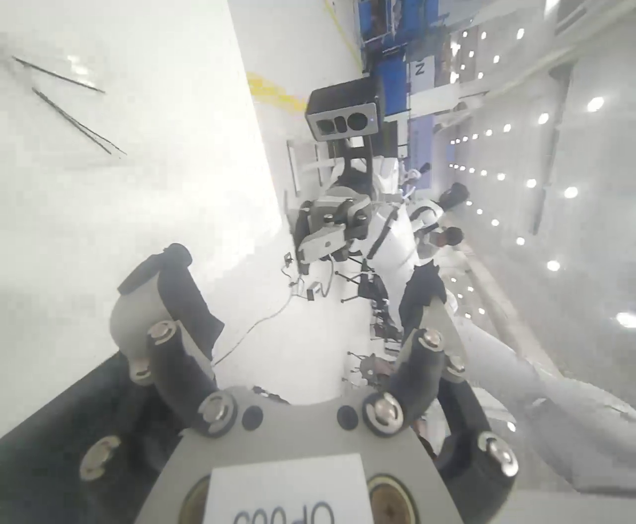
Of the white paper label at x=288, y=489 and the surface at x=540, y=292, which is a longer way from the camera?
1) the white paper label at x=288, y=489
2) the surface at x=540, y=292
2)
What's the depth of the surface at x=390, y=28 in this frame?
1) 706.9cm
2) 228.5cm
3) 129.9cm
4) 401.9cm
4)
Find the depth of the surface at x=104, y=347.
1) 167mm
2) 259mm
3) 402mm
2)
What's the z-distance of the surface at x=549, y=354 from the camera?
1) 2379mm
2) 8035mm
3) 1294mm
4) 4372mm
4)
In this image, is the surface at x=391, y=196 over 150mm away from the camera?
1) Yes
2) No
1)
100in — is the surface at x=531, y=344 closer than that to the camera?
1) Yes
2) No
2)
